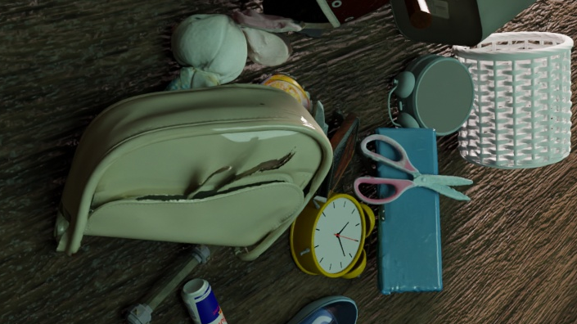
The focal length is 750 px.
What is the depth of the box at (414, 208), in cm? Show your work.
Opposite edges: (402, 127), (412, 292)
Physical size parallel to the image plane ~ 23.9 cm
Size in pixels = sqrt((412 - 402)**2 + (292 - 127)**2) = 165 px
Distance from the camera = focal length * physical size / size in pixels = 750 * 23.9 / 165 = 108.6 cm
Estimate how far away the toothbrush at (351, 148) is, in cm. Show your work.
Opposite edges: (349, 113), (348, 189)
Physical size parallel to the image plane ~ 10.6 cm
Size in pixels = sqrt((349 - 348)**2 + (189 - 113)**2) = 76 px
Distance from the camera = focal length * physical size / size in pixels = 750 * 10.6 / 76 = 104.6 cm
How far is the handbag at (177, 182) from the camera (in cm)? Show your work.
Opposite edges: (70, 166), (326, 173)
Physical size parallel to the image plane ~ 23.4 cm
Size in pixels = sqrt((326 - 70)**2 + (173 - 166)**2) = 256 px
Distance from the camera = focal length * physical size / size in pixels = 750 * 23.4 / 256 = 68.6 cm
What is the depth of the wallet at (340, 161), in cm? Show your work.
Opposite edges: (350, 114), (328, 197)
Physical size parallel to the image plane ~ 11.0 cm
Size in pixels = sqrt((350 - 328)**2 + (197 - 114)**2) = 86 px
Distance from the camera = focal length * physical size / size in pixels = 750 * 11.0 / 86 = 95.9 cm
